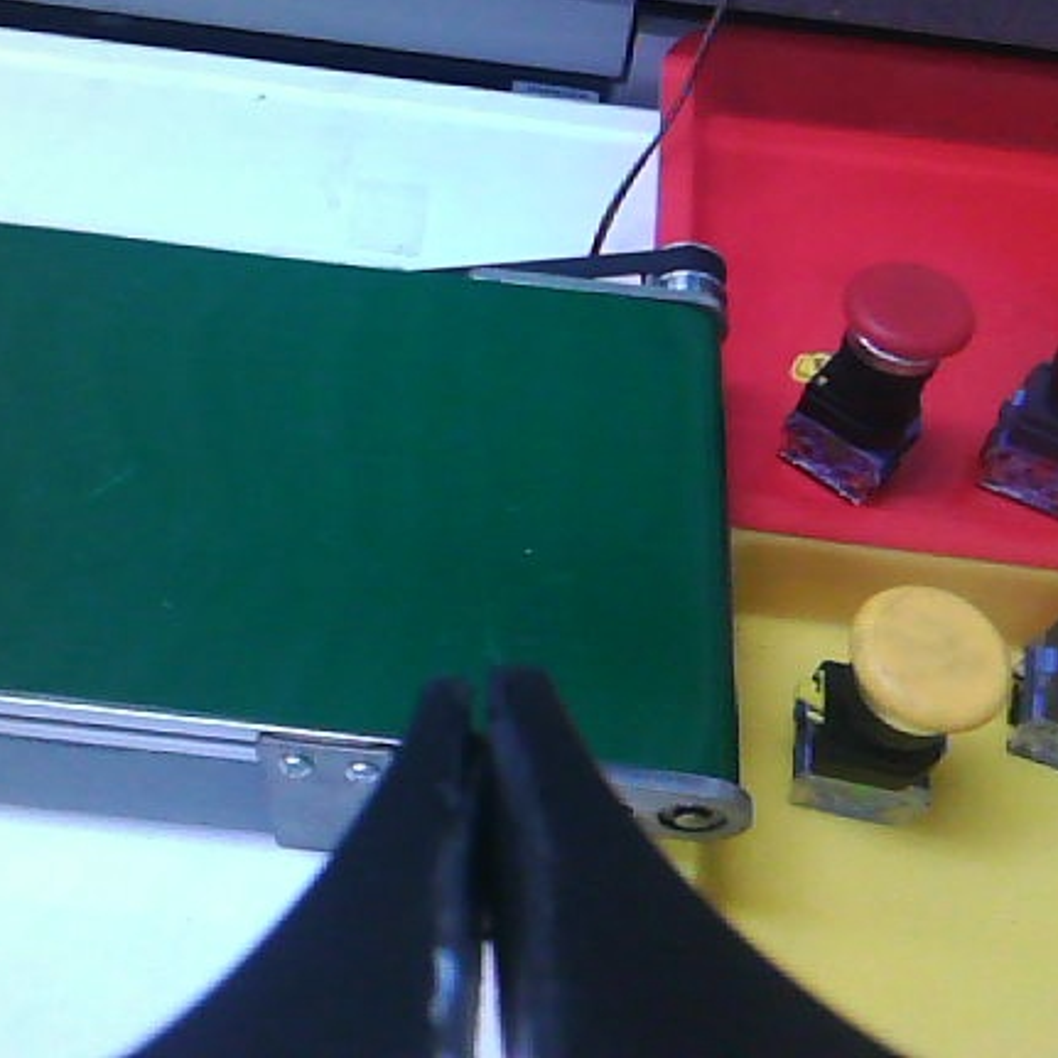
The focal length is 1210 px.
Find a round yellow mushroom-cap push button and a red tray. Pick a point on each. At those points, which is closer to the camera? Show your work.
Round yellow mushroom-cap push button: at (931, 664), depth ≈ 29.0 cm
Red tray: at (828, 155), depth ≈ 52.0 cm
Comparison: 29.0 < 52.0
Closer to the camera: round yellow mushroom-cap push button
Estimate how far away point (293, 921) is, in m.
0.074
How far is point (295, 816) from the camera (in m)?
0.311
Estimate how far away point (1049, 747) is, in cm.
35.1
